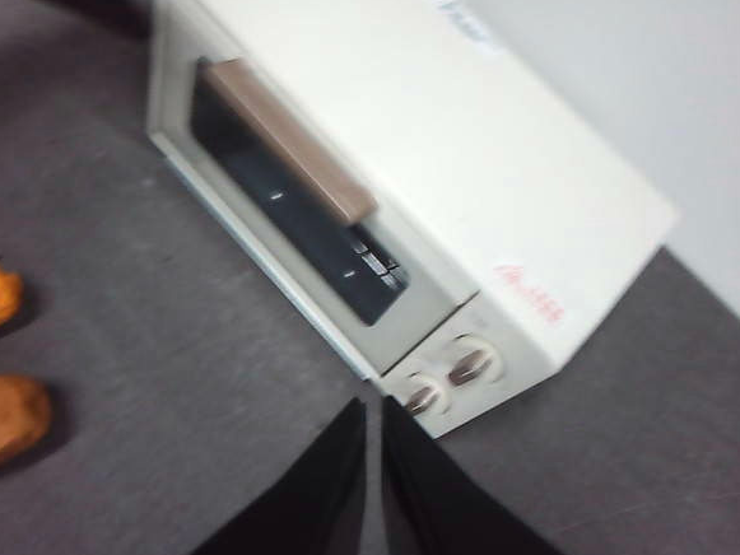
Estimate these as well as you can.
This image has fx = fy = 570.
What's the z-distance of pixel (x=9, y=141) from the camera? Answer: 48.9 centimetres
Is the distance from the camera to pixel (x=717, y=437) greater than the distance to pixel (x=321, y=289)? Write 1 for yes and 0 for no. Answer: 1
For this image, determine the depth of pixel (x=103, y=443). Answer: 40.7 centimetres
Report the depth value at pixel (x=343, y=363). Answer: 50.4 centimetres
